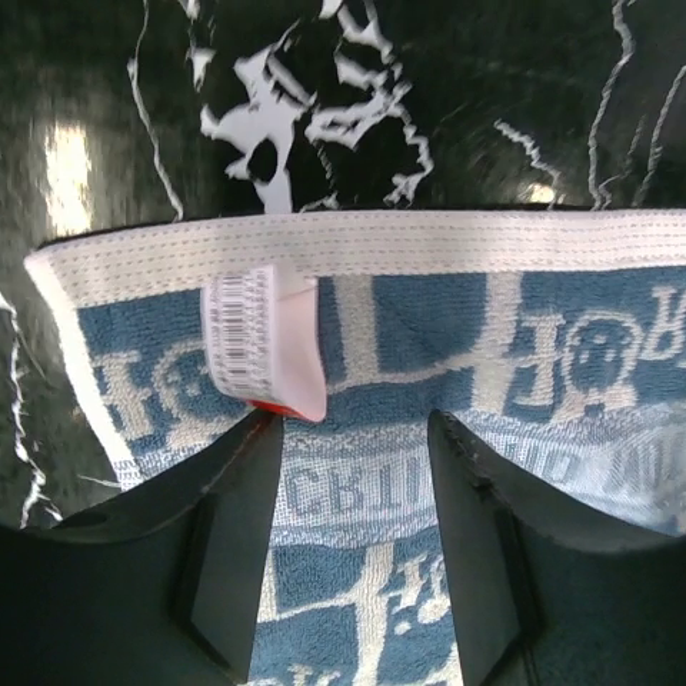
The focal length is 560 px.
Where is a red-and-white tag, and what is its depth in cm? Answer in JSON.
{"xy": [260, 327], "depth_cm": 12.9}
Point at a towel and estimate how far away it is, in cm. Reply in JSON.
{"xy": [625, 350], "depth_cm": 16.1}
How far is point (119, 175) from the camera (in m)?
0.119
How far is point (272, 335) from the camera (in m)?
0.129
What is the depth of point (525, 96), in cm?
12.6
